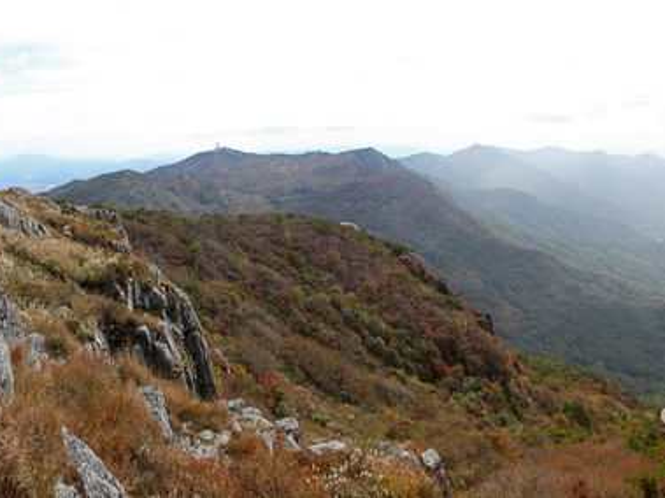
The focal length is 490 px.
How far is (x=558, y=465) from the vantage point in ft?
51.2

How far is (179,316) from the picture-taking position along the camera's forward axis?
605 inches

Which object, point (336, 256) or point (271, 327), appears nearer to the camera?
point (271, 327)

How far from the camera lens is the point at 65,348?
884 centimetres

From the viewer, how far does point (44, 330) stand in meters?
9.04

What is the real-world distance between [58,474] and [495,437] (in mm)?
15711

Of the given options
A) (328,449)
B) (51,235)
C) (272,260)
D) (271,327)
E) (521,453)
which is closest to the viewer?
(328,449)

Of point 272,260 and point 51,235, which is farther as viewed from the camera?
point 272,260

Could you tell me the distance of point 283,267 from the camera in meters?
41.6

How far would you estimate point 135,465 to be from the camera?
20.1 ft

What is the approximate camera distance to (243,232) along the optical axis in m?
50.5

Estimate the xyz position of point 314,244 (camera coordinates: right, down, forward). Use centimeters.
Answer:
(-174, -41, 4948)

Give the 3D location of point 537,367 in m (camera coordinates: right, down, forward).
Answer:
(19.40, 11.20, 45.74)

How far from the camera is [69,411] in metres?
6.45

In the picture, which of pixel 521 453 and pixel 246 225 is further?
pixel 246 225

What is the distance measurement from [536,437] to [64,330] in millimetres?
18850

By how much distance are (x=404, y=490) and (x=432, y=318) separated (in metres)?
28.0

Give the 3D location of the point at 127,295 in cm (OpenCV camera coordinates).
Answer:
(-596, 136, 1420)

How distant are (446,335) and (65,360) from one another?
27670 mm

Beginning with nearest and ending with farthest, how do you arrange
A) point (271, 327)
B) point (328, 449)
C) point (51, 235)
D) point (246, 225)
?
1. point (328, 449)
2. point (51, 235)
3. point (271, 327)
4. point (246, 225)

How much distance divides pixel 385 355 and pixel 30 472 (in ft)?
83.4

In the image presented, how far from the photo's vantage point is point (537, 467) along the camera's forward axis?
47.9ft

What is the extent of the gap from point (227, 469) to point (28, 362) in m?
3.42
